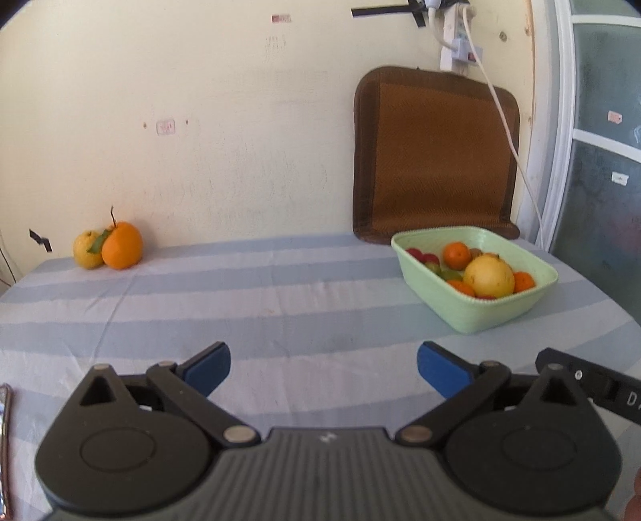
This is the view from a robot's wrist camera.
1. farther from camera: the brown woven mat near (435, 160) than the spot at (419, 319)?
yes
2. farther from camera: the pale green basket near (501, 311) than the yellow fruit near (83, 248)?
no
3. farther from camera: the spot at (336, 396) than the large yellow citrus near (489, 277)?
no
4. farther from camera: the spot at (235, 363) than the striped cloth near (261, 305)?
no
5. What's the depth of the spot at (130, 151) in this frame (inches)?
approximately 16.1 in
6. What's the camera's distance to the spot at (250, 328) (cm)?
approximately 29.8 cm
